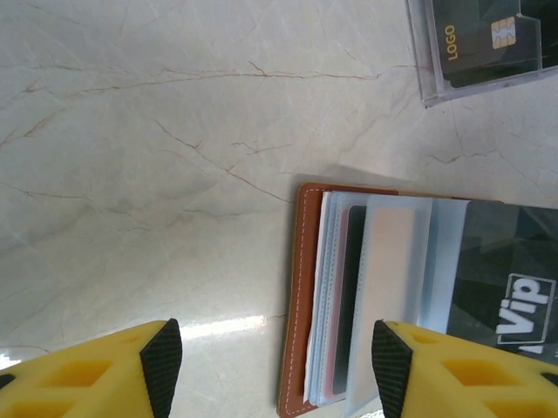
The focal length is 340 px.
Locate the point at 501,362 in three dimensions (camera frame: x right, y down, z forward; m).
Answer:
(0.044, 0.030, 0.066)

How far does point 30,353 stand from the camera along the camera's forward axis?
103 millimetres

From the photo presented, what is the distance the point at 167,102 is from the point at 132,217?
4.0 cm

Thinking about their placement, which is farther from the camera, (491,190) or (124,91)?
(491,190)

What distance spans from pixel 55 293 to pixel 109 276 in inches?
0.62

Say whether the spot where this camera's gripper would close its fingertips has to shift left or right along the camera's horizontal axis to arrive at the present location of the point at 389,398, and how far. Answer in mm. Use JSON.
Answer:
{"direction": "right", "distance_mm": 27}

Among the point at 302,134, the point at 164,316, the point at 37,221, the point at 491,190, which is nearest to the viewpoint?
the point at 37,221

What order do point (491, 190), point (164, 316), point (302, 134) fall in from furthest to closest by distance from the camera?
point (491, 190) > point (302, 134) > point (164, 316)

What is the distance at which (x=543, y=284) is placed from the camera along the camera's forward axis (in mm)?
133

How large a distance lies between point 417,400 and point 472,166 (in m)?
0.178

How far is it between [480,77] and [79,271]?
187mm

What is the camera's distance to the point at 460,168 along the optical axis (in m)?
0.200

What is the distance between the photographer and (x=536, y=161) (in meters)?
0.244

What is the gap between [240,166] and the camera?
130 millimetres

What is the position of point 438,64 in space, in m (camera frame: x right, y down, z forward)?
(0.081, -0.072, 0.167)

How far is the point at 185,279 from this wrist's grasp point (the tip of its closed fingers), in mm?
47

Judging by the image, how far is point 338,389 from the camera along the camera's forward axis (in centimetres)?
15.3

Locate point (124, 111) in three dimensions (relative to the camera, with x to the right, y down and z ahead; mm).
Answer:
(-48, -31, 108)

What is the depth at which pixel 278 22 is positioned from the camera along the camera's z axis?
131mm

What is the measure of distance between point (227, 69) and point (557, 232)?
0.141 meters

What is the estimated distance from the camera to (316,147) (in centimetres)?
14.7

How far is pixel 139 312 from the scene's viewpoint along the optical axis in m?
0.117

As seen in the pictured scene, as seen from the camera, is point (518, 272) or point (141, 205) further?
point (518, 272)

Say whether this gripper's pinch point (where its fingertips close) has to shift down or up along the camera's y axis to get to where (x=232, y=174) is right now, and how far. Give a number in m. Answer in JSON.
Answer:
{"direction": "up", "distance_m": 0.049}

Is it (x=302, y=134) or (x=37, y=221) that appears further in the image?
(x=302, y=134)

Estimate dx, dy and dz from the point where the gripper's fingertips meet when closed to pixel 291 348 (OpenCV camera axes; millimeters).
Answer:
(7, 24, 52)

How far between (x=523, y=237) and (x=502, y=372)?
96mm
